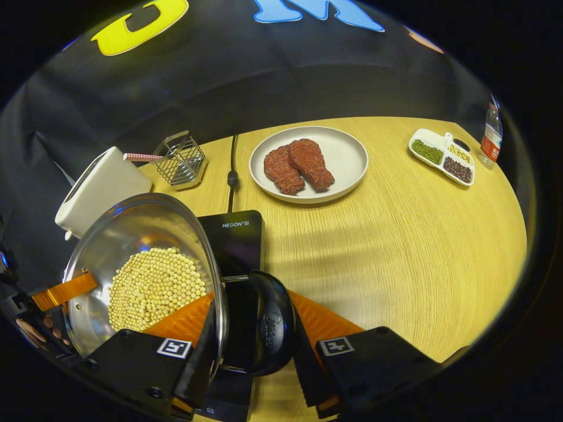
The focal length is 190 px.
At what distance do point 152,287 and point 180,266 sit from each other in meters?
0.052

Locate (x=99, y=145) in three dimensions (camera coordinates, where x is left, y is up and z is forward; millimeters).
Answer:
(596, 266, 371)

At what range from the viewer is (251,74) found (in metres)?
0.326

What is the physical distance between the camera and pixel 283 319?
80 millimetres

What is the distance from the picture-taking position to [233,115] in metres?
0.417

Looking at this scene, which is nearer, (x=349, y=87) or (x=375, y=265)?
(x=375, y=265)

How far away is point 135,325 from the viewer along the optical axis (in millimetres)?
127

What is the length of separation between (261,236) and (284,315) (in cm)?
11.4

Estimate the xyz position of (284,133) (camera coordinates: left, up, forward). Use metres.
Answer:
(-0.011, 0.184, 0.364)

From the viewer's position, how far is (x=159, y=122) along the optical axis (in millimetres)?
394

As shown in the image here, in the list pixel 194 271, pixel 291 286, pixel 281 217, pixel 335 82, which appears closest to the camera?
pixel 194 271

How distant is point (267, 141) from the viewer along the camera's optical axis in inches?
13.87

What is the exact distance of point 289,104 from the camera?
401mm

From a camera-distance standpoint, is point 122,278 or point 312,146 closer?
point 122,278

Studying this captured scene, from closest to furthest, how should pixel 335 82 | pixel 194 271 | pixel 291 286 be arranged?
pixel 194 271, pixel 291 286, pixel 335 82

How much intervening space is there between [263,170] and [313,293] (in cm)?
23.5

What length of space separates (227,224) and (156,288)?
0.401ft

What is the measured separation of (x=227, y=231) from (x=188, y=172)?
0.739 ft

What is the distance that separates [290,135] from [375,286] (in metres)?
0.343

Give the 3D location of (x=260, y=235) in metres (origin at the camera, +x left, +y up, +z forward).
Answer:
(0.021, -0.029, 0.189)

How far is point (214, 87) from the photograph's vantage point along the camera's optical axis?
0.340 meters

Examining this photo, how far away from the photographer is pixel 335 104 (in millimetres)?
397
